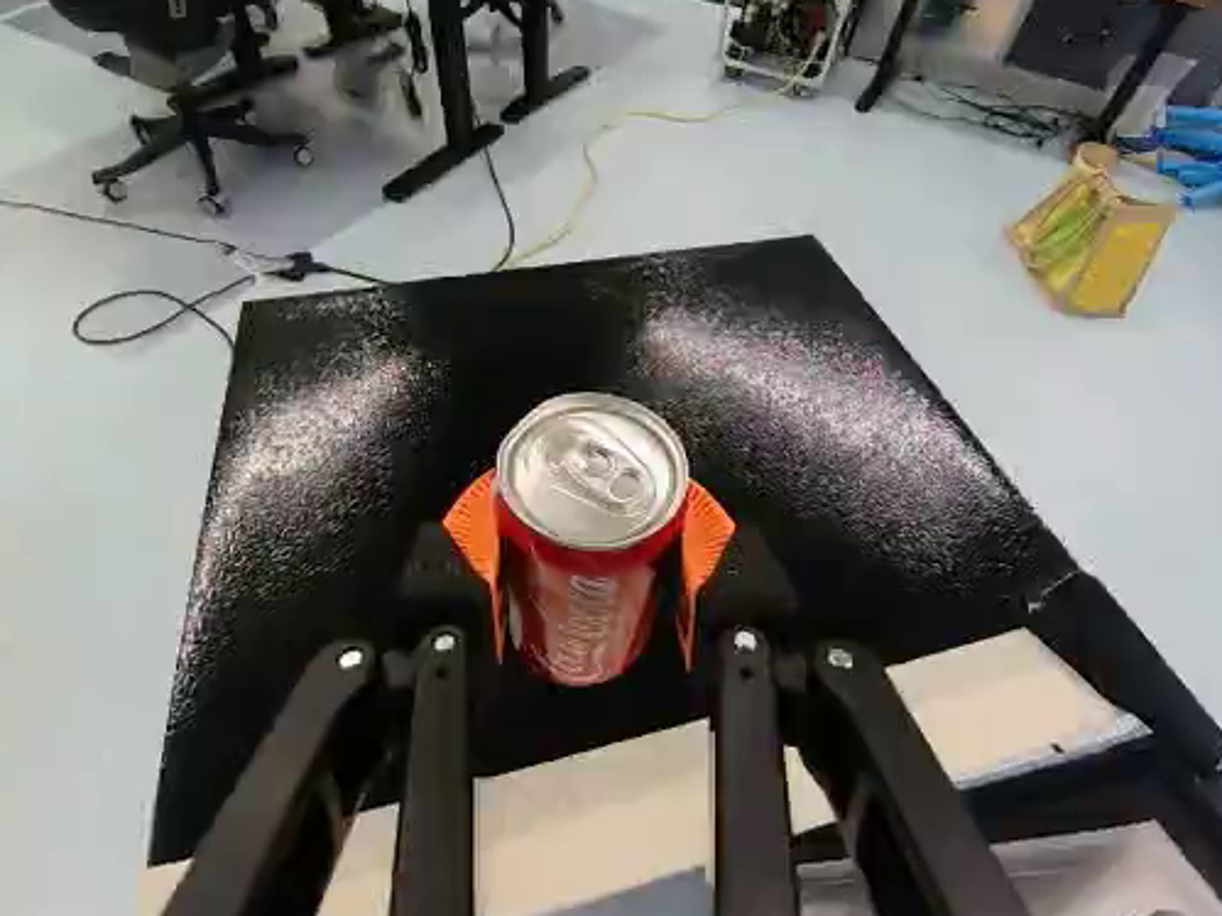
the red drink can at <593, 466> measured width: 4.5 cm
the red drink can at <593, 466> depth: 17.1 cm
